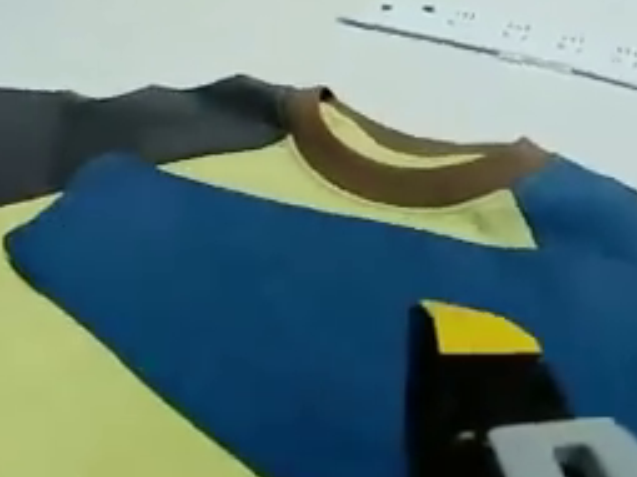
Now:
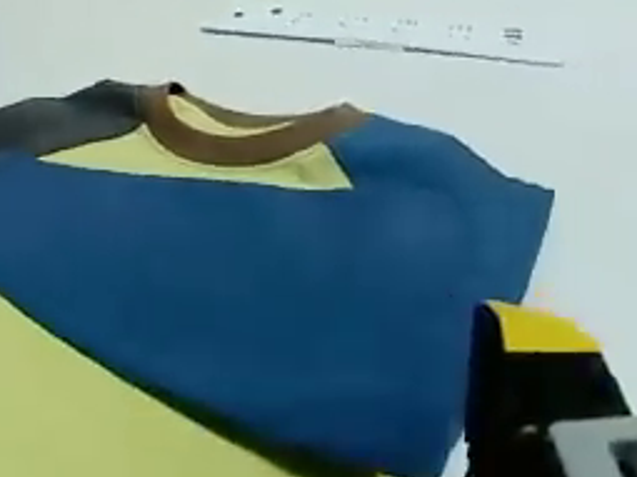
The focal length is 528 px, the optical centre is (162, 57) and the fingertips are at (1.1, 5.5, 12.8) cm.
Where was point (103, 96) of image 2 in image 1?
[238, 93]
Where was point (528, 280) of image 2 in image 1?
out of view
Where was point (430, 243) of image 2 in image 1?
[620, 328]
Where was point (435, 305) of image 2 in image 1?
[621, 404]
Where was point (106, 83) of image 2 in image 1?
[240, 78]
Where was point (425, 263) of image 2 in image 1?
[615, 353]
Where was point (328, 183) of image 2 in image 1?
[510, 240]
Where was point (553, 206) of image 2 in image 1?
out of view
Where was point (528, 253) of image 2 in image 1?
out of view
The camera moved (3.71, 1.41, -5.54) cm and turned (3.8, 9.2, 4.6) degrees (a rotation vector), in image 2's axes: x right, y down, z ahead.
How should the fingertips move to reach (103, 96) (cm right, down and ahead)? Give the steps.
Match in image 1: (238, 93)
Lens distortion: small
Corrected for the turn = (238, 93) rotated by (-3.8, -9.2, -4.6) degrees = (157, 125)
Disparity in x = 157 − 103 = 54 px
Pixels from centre = 157 − 162 = -5 px
Depth = (focal length × move right − pixels from centre × move ahead) / disparity = (528 × 3.71 − (-5) × (-5.54)) / 54 = (1958.88 − 27.7) / 54 = 1931.18 / 54 = 35.8 cm
Right of the camera = (x − centre x) × depth / focal length = (103 − 162) × 35.8 / 528 = -4.0 cm
Down from the camera = (y − centre y) × depth / focal length = (96 − 57) × 35.8 / 528 = 2.6 cm
From the fingertips = (right, down, depth) − fingertips = (-4.0, 2.6, 35.8) − (1.1, 5.5, 12.8) = (-5.1, -2.9, 23.0) cm
Would closing now pinch that exact spot? no
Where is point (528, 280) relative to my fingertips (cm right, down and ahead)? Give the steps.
Match in image 1: out of view, so can't triangulate
Depth by eye ≈ 15.4 cm
Right of the camera ≈ 14.1 cm
Down from the camera ≈ 8.6 cm
From the fingertips = (right, down, depth) − fingertips = (14.1, 8.6, 15.4) − (1.1, 5.5, 12.8) = (13.0, 3.1, 2.6) cm
Would closing now pinch that exact spot? no
